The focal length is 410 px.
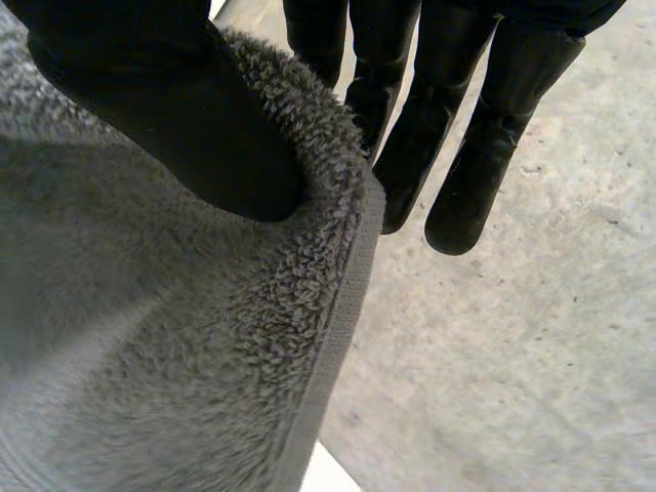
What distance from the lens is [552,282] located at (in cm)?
58.6

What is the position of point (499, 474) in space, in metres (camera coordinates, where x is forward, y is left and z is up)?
(0.582, -0.255, -0.337)

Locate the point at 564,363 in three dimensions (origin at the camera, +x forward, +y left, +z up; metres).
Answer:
(0.568, -0.340, -0.171)

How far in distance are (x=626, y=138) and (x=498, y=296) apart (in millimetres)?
288

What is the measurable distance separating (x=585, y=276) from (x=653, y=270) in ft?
0.260

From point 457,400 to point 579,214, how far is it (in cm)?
33.0

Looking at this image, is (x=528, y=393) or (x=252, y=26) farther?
(x=252, y=26)

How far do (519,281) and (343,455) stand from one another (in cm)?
40.3

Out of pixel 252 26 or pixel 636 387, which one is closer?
pixel 636 387

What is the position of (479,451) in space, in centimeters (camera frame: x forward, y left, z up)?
(59.7, -23.1, -31.1)

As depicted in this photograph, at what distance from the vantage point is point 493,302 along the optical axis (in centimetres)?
61.4

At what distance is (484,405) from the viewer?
1.975 feet

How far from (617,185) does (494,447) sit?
419 millimetres

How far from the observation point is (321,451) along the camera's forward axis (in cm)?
67.7

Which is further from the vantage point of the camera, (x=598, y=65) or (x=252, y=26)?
(x=252, y=26)

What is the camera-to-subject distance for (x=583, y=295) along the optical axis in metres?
0.569

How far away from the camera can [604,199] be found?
57.3 cm

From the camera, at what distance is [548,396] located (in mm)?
570

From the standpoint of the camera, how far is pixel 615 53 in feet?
1.938

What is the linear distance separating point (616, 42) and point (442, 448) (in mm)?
663

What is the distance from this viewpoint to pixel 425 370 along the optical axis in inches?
25.23
